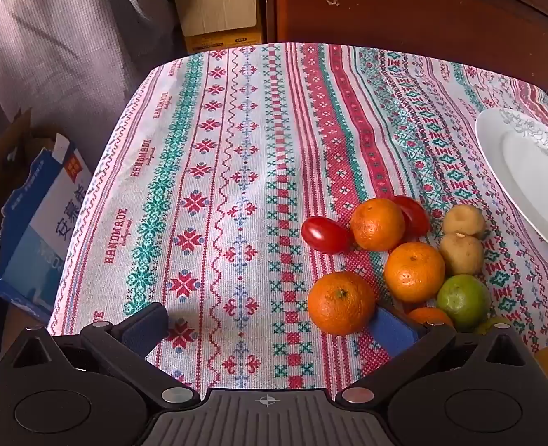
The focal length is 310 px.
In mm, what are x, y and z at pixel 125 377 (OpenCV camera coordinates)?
(-36, 38, 62)

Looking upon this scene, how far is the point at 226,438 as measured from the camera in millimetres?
45

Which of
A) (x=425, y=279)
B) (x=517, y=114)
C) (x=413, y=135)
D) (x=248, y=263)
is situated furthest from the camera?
(x=517, y=114)

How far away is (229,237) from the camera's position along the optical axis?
17.9cm

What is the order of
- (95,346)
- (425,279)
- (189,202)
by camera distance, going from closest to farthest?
(95,346), (425,279), (189,202)

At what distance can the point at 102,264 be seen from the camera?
0.547ft

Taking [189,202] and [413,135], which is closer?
[189,202]

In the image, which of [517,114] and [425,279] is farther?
[517,114]

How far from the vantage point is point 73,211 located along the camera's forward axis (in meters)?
0.406

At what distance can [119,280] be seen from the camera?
16.3cm

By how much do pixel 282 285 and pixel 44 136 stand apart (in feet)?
1.565

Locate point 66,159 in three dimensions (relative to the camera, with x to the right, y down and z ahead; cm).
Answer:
(-30.7, -9.6, 37.5)

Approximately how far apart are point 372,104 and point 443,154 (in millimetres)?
81

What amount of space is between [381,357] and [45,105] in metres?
0.535

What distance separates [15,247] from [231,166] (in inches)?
12.23

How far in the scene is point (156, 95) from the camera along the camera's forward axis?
0.273 meters

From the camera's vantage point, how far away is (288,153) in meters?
0.218

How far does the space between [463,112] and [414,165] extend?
12.5 cm

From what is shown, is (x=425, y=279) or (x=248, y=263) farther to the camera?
(x=248, y=263)

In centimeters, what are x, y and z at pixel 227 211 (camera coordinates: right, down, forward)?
(-2.9, -0.7, 19.2)

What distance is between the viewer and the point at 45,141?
0.366 m

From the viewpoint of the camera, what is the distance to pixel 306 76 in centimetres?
28.9

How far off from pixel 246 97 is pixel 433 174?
178 mm
